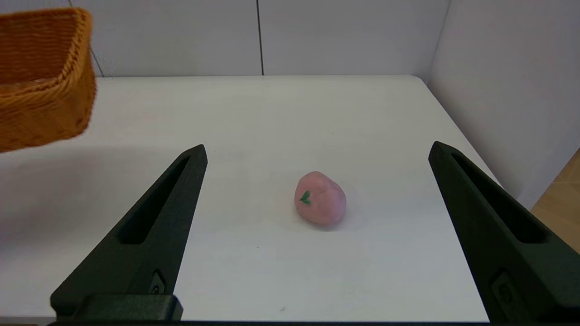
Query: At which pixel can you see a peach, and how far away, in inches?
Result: <320, 198>, 13.1 in
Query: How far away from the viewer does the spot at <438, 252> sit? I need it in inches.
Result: Around 12.6 in
